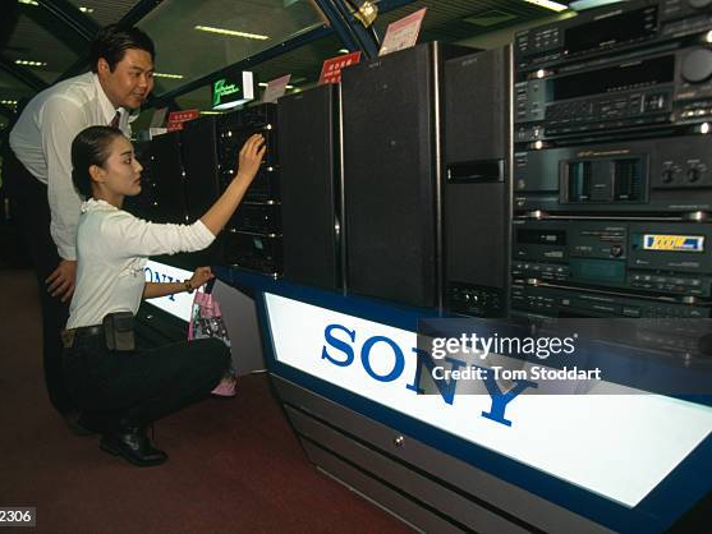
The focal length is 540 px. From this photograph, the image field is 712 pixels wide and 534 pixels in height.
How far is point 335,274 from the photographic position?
1260 mm

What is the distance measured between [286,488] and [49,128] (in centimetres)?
124

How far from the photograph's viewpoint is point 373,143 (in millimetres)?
1100

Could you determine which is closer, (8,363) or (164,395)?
(164,395)

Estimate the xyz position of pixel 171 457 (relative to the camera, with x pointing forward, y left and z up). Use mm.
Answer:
(1663, 574, -595)

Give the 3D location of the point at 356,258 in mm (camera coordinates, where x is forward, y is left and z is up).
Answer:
(1200, 0, 19)

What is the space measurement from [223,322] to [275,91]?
92cm

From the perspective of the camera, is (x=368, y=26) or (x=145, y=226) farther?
(x=368, y=26)

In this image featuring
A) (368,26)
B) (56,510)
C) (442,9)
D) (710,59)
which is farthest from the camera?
(442,9)

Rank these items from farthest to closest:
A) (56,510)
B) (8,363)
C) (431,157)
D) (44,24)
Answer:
1. (44,24)
2. (8,363)
3. (56,510)
4. (431,157)

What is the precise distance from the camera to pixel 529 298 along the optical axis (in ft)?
2.91

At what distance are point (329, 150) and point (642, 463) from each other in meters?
0.84

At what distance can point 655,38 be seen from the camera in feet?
2.34

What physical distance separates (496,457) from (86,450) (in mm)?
1380

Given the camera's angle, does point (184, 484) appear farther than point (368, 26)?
No

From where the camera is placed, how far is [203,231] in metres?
1.37

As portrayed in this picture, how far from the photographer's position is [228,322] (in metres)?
2.23

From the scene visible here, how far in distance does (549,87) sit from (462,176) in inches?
8.3

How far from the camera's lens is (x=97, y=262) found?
1448mm

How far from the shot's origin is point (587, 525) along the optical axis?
88 cm

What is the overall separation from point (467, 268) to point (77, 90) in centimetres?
134

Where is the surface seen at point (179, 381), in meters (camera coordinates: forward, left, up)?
(1.53, 0.51, -0.33)

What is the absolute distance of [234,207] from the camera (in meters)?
1.40
